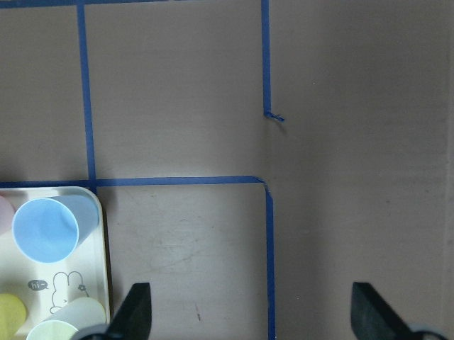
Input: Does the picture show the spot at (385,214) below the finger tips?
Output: no
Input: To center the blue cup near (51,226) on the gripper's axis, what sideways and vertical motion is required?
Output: left by 24.6 centimetres; down by 4.4 centimetres
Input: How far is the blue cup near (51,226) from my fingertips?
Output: 36.7 centimetres
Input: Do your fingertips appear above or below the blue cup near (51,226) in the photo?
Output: below
